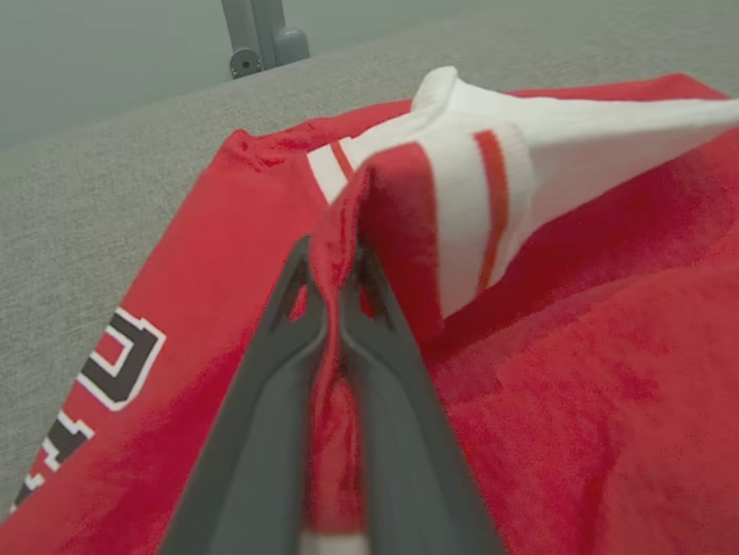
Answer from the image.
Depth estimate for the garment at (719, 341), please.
Approximately 0.137 m

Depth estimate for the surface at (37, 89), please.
Approximately 0.519 m

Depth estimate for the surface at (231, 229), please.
Approximately 0.186 m

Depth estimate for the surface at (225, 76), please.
Approximately 0.611 m

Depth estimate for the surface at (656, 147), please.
Approximately 0.132 m

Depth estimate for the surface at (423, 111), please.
Approximately 0.193 m

